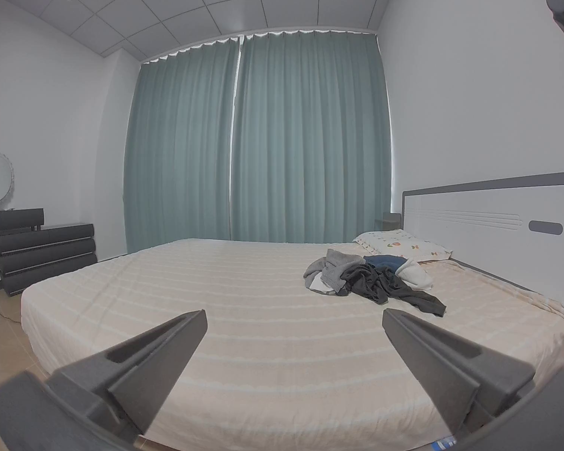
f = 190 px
[request] Could you estimate how far the spot at pixel (220, 99) is from the camera? Answer in m. Use a full sentence.
[reply] The distance from the camera to the spot at pixel (220, 99) is 1.93 m.
[request] Estimate how far from the lens the spot at pixel (141, 216) is. Answer in m. Use a full sentence.
[reply] The distance from the camera to the spot at pixel (141, 216) is 2.20 m.
[request] Is the spot at pixel (177, 117) less than 1.4 m away from where the picture was taken?
[reply] nope
[request] Which has the larger depth value, the spot at pixel (444, 232) or the spot at pixel (131, 251)? Use a full sentence.
[reply] Depth comparison of the spot at pixel (444, 232) and the spot at pixel (131, 251): the farther is the spot at pixel (131, 251).
[request] If I'm looking through this camera, how far away is the spot at pixel (333, 273)? Answer in m. Use a full sentence.
[reply] The distance between the lens and the spot at pixel (333, 273) is 0.68 m.
[request] At what distance from the camera does the spot at pixel (138, 296) appear? Answer in m. Use a full sentence.
[reply] Looking through the camera, the spot at pixel (138, 296) is about 0.58 m away.
